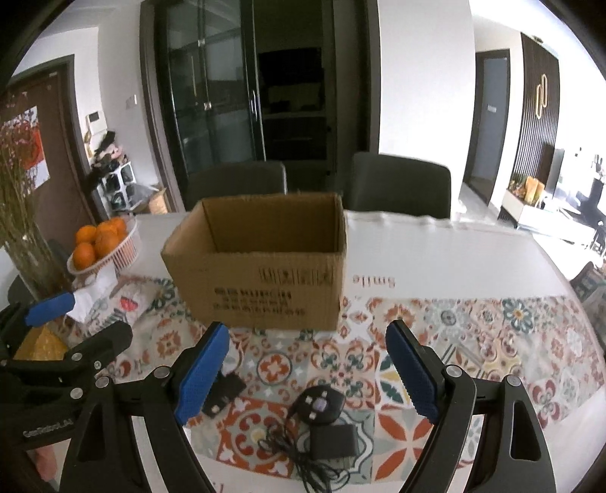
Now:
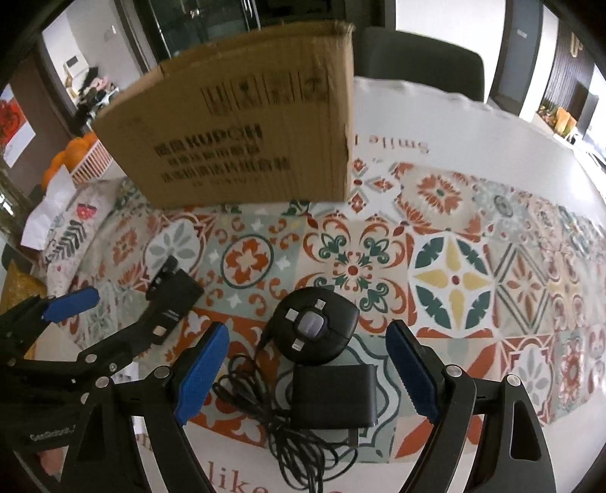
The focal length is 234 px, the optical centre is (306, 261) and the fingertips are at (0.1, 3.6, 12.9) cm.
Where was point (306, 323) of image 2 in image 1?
[317, 403]
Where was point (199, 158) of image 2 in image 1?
[246, 301]
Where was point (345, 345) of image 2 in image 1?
[338, 415]
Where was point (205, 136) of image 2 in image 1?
[254, 292]
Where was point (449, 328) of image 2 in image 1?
[402, 403]
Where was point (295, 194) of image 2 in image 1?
[304, 326]
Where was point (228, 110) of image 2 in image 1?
[273, 282]
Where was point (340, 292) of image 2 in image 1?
[334, 387]
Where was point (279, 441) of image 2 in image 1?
[303, 465]
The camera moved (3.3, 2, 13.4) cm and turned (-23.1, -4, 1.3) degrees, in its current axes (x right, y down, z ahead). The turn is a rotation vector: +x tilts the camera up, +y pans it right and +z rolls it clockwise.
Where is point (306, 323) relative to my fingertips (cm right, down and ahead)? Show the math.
Match in image 1: (317, 403)
Lens distortion: too large to triangulate
Estimated depth ≈ 14.5 cm
Right of the camera = (x - centre x) · depth / focal length = (306 - 306) · 14.5 / 234 = 0.0 cm
Down from the camera = (y - centre y) · depth / focal length = (323 - 261) · 14.5 / 234 = 3.8 cm
From the fingertips = (right, down, depth) - fingertips = (0.0, 3.8, 14.5) - (0.1, 3.6, 12.9) = (-0.1, 0.2, 1.6) cm
Between the fingers? maybe
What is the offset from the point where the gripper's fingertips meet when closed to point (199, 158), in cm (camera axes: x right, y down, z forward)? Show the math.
Match in image 1: (246, 301)
Lens distortion: too large to triangulate
Estimated depth ≈ 17.5 cm
Right of the camera ≈ -9.4 cm
Down from the camera ≈ -9.0 cm
From the fingertips = (right, down, depth) - fingertips = (-9.4, -9.0, 17.5) - (0.1, 3.6, 12.9) = (-9.5, -12.6, 4.6) cm
Between the fingers? no
